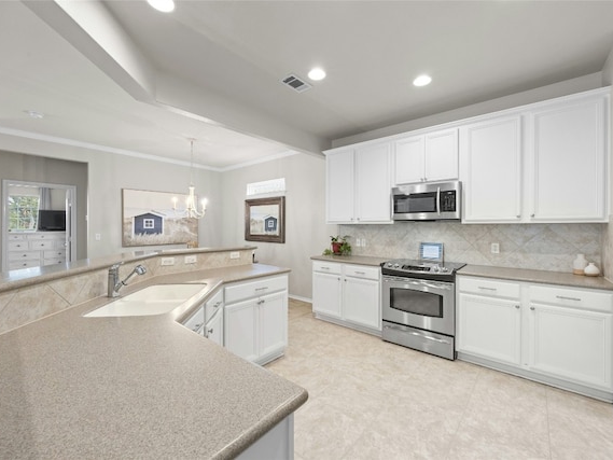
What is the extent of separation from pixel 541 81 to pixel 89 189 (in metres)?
6.43

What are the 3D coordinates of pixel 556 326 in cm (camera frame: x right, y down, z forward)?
(205, 79, 227)

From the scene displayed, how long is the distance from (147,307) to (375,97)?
2.90m

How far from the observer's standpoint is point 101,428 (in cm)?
62

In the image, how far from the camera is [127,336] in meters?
1.17

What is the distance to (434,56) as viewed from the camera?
2265 mm

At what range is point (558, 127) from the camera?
2.42m

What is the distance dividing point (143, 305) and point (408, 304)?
8.34 feet

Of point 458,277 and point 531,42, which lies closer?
point 531,42

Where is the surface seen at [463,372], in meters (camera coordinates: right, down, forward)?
(1.46, 1.31, 2.57)

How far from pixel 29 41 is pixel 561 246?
192 inches

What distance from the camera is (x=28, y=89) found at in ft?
9.67

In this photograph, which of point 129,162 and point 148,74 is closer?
point 148,74

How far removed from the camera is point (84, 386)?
0.80m

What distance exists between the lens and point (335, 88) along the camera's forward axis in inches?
112

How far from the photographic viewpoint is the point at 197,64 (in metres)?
2.40

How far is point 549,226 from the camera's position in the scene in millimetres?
2730

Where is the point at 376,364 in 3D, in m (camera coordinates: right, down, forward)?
(0.69, 1.31, 2.73)

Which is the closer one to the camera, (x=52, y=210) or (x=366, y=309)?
(x=366, y=309)

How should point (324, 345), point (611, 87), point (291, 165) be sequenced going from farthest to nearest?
point (291, 165), point (324, 345), point (611, 87)

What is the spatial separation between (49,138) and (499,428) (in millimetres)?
6544

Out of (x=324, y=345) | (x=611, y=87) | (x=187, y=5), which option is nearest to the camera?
(x=187, y=5)

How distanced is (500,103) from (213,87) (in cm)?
298
